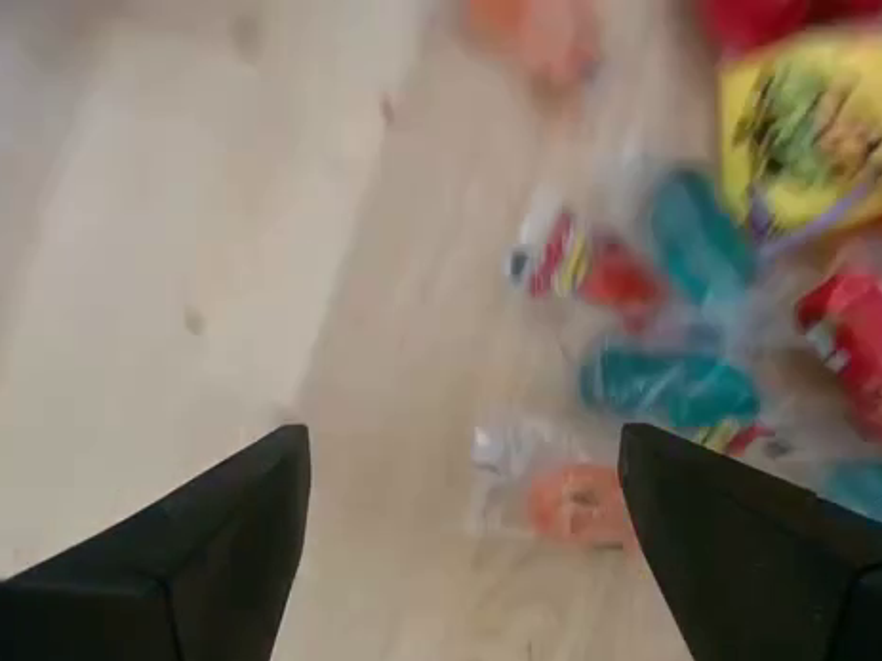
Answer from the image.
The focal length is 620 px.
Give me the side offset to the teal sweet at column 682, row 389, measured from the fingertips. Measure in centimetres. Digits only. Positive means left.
-6.0
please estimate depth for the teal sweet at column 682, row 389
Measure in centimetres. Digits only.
16.2
